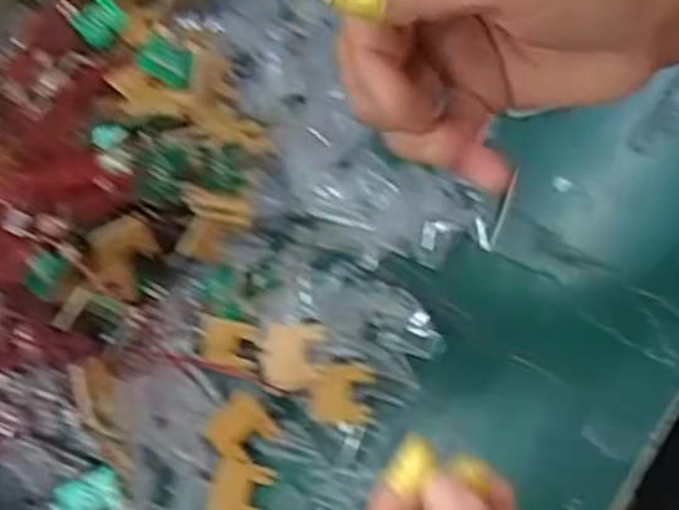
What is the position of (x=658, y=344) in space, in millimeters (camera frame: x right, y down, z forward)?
(153, 43, 397)

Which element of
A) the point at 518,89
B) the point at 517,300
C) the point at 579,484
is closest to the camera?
the point at 518,89

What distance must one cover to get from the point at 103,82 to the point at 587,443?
0.283 metres

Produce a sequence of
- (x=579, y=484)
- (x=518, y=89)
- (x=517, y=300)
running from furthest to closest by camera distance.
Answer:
(x=517, y=300), (x=579, y=484), (x=518, y=89)

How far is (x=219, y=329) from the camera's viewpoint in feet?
1.311

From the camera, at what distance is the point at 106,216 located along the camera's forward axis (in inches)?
15.38

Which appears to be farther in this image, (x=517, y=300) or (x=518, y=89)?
(x=517, y=300)

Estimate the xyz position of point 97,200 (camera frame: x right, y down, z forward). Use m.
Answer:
(-0.107, -0.025, 0.385)

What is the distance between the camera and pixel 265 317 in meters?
0.399

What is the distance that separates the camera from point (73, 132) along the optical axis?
1.304 feet

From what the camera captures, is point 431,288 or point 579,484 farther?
point 431,288

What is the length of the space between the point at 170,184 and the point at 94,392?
97 mm

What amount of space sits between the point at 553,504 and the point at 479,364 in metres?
0.070

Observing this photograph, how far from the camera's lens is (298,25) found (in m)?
0.486

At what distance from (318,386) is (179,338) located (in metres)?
0.077

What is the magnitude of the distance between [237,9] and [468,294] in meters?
0.225

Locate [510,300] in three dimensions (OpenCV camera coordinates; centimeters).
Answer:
(8.6, 2.3, 41.7)

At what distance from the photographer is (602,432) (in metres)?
0.384

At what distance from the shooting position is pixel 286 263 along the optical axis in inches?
16.36

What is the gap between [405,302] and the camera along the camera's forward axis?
415 mm

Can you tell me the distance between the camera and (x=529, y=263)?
0.424 m
